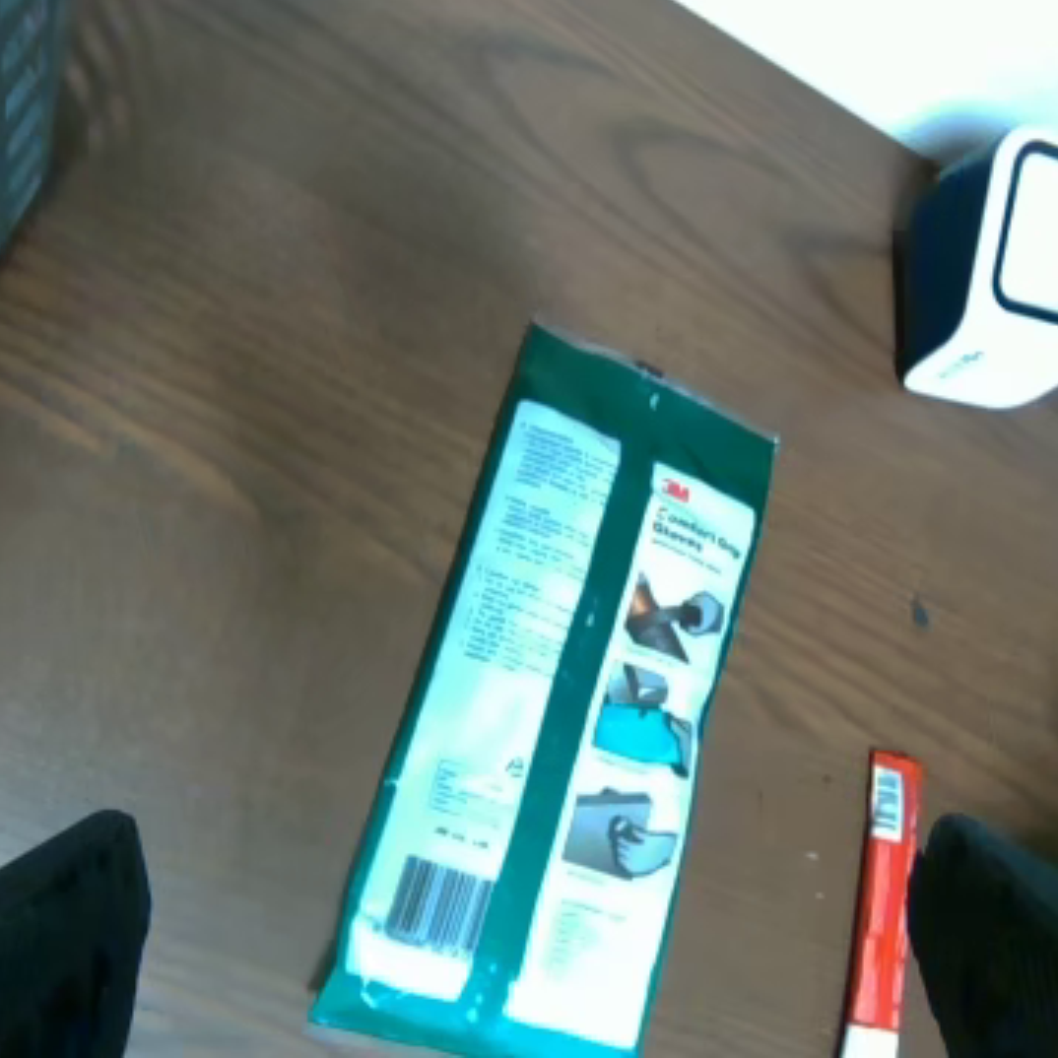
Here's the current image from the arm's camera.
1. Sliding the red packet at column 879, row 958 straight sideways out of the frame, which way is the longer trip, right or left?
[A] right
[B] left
[B] left
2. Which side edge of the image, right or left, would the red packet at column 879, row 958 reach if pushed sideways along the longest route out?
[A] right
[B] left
[B] left
